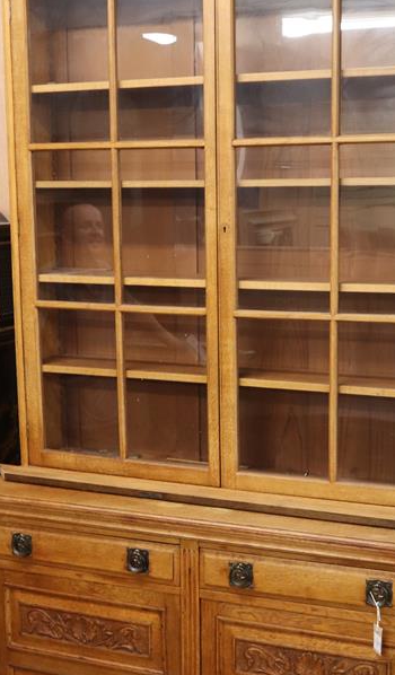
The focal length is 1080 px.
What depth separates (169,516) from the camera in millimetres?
2543

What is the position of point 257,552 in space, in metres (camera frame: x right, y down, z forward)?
(0.14, 0.50, 2.47)

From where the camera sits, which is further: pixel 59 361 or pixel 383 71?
pixel 59 361

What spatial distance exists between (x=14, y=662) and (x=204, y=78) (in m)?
1.55

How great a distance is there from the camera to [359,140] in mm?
2399

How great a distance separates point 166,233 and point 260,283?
0.94 feet

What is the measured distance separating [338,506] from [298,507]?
0.09 m

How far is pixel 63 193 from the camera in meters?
2.77

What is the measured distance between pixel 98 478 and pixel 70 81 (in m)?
0.99

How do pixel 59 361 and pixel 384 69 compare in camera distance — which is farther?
pixel 59 361

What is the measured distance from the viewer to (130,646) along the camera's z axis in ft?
8.72

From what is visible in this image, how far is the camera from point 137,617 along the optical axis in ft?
8.65

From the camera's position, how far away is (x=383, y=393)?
2451 millimetres

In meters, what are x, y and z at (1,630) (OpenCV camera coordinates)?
(-0.51, 0.77, 2.81)

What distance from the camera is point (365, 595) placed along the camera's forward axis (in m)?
2.36

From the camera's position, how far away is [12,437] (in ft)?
9.90

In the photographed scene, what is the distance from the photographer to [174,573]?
2569 mm

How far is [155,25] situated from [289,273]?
0.67 m

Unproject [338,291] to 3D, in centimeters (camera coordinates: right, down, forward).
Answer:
(32, -10, 247)

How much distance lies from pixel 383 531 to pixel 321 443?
0.27m

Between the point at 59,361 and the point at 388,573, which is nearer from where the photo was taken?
the point at 388,573
